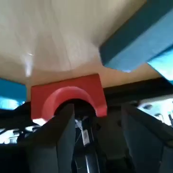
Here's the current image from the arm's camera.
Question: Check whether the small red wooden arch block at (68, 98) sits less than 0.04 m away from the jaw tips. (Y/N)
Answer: N

